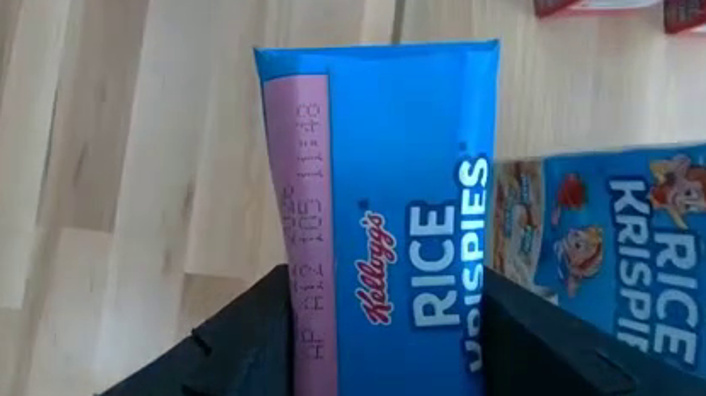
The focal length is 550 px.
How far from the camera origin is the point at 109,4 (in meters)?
0.326

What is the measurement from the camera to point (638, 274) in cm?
14.4

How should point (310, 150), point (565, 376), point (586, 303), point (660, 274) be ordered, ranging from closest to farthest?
1. point (565, 376)
2. point (310, 150)
3. point (660, 274)
4. point (586, 303)

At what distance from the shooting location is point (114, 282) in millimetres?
327

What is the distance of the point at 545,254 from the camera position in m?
0.180

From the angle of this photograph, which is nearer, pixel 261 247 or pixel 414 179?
pixel 414 179

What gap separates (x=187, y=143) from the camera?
338 mm

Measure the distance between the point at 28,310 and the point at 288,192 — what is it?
294 millimetres

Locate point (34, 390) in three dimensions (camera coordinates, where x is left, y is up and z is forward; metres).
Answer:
(0.186, -0.112, 0.315)

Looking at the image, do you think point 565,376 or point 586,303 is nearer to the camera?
point 565,376

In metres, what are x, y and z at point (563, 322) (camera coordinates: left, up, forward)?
(-0.030, -0.017, 0.079)

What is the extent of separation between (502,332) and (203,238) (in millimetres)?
282

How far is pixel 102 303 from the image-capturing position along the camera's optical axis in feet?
1.066

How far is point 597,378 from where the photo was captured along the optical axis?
0.063 meters

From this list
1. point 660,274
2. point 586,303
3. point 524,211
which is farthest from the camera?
point 524,211

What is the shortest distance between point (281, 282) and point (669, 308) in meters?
0.098

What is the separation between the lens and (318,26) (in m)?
0.360

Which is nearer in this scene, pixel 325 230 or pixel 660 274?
pixel 325 230

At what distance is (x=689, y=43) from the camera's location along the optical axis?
0.253m

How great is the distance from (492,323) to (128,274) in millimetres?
290

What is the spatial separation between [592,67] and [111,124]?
264mm

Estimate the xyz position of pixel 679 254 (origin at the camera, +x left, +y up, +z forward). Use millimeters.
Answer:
(-77, -13, 132)

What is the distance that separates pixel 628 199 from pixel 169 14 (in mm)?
288
